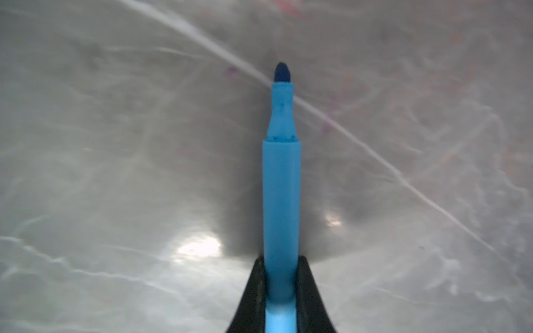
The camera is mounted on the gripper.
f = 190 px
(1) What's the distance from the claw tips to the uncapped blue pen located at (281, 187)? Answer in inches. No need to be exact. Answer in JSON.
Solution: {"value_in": 2}
